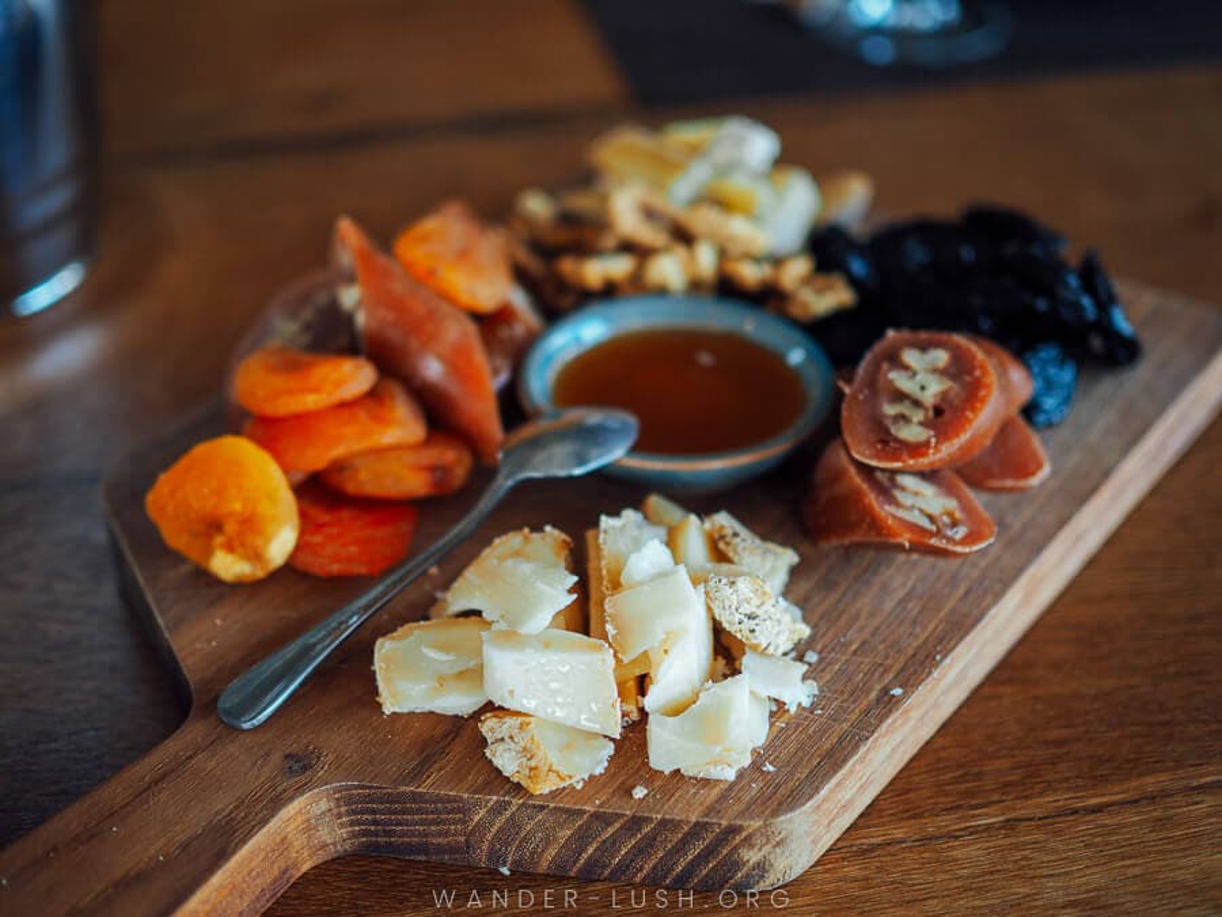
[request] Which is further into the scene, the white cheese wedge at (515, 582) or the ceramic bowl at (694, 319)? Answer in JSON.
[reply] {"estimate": "ceramic bowl"}
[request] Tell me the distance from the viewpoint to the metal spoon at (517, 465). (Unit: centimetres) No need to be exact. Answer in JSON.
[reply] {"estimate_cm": 51}
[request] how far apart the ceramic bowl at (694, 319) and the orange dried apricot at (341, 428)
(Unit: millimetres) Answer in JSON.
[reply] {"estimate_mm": 119}
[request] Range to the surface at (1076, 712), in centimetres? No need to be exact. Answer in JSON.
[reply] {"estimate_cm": 47}
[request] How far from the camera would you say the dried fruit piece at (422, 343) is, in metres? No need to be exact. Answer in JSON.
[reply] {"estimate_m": 0.51}
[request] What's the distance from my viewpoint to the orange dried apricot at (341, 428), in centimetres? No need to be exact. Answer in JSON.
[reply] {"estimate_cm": 49}
